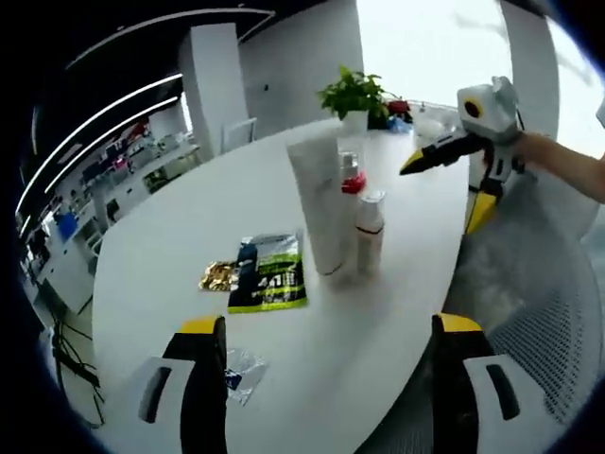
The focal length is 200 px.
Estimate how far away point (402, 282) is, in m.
0.254
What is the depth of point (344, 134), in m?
0.945
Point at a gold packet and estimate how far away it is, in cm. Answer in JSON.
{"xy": [219, 274], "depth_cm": 29.7}
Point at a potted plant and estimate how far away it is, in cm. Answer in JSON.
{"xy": [354, 98], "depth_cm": 80.1}
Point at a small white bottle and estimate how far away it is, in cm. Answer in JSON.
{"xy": [371, 219], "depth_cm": 20.9}
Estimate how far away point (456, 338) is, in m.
0.068
